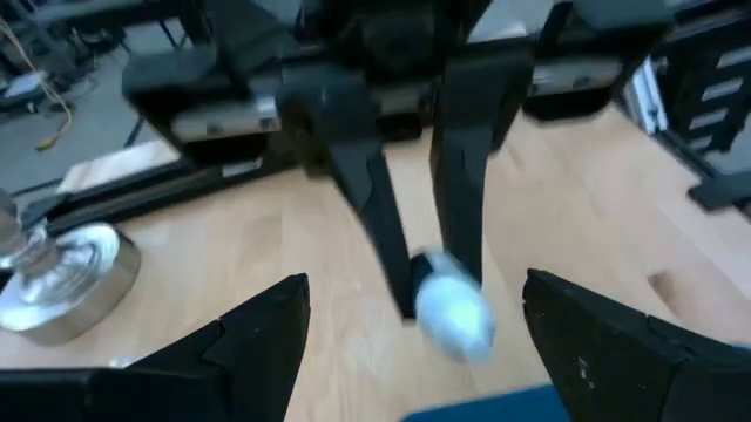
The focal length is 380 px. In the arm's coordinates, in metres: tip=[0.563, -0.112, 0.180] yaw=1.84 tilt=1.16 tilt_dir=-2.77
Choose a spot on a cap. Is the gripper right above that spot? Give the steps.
Cap: at (452, 315)
Where the gripper would land: (413, 281)
Offset right in the image ≈ 0.009 m
Offset up in the image ≈ -0.020 m
Image right, in the arm's axes = (cos(yaw), sin(yaw)) = (cos(1.84), sin(1.84)) = (-0.266, 0.964)
Image up, in the arm's axes = (-sin(yaw), cos(yaw)) = (-0.964, -0.266)
Move = offset right × image right + offset up × image up = 0.009 × (-0.266, 0.964) + (-0.020) × (-0.964, -0.266) = (0.017, 0.014) m
New position = tip + move = (0.563, -0.112) + (0.017, 0.014) = (0.580, -0.098) m
Length of the move = √(0.017² + 0.014²) = 0.022 m
Lined up (within 0.02 m)? 0.022 ≥ 0.02, so no
